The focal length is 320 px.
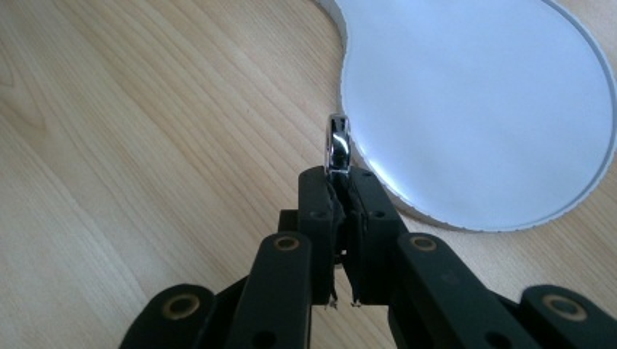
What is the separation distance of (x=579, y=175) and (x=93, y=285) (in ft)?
0.961

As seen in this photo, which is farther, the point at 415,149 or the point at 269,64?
the point at 269,64

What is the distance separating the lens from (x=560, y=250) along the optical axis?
18.8 cm

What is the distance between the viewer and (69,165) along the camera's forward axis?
19.8cm

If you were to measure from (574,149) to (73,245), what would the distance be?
0.306 metres

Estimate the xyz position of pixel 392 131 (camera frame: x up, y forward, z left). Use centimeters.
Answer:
(2.5, 18.9, -5.0)

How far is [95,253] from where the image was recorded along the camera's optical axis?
0.187 m

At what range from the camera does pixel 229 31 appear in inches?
8.51

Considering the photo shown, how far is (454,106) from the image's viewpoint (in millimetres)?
193

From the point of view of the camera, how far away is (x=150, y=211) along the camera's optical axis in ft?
0.631

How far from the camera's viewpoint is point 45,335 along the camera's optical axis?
0.586 feet

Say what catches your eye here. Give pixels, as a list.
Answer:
- small shiny metal ring (338, 144)

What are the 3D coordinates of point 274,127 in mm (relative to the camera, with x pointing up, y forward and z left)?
(30, 203, 22)

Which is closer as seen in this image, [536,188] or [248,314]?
[248,314]

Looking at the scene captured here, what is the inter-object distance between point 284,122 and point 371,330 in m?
0.135

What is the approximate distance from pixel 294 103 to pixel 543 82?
0.157 metres

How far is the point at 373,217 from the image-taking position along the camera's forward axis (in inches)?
2.95
